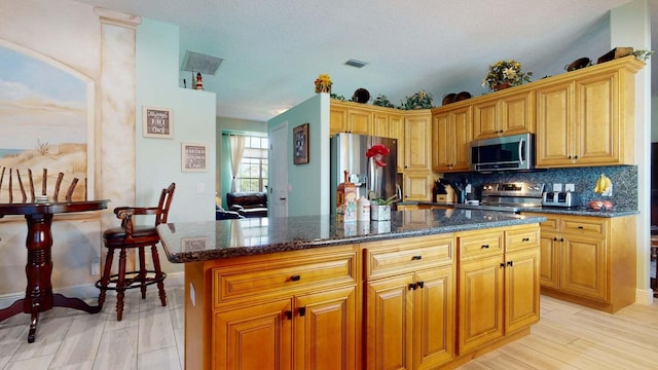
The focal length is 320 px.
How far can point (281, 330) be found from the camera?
50.3 inches

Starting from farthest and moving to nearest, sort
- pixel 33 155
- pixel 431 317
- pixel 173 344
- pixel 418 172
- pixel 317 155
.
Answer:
pixel 418 172 > pixel 317 155 > pixel 33 155 > pixel 173 344 > pixel 431 317

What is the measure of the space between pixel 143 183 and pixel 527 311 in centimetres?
355

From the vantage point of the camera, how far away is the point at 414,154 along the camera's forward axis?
4863 millimetres

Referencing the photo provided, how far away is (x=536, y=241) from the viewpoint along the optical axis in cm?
222

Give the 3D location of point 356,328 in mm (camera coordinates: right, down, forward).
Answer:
(124, 651, 1464)

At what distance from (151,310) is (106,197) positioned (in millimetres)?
1214

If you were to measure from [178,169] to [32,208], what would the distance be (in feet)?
4.68

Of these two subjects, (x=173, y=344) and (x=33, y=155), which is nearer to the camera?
(x=173, y=344)

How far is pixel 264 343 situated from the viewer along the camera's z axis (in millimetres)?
1249

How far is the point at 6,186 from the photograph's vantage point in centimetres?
276

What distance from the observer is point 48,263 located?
2.44 meters

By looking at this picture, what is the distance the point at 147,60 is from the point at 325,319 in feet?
10.6

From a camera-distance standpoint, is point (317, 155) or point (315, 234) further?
point (317, 155)

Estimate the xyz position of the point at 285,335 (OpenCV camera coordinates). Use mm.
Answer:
(-174, 600, 1283)

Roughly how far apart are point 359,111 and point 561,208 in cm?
255

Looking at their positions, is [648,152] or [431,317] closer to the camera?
[431,317]

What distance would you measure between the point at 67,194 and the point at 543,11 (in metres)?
4.61

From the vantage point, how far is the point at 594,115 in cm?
309

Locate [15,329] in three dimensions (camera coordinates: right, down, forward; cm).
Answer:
(-231, 107, 238)

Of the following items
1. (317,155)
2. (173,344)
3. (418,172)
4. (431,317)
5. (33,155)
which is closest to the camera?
(431,317)

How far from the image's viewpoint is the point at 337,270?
4.65ft

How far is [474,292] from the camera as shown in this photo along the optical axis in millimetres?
1871
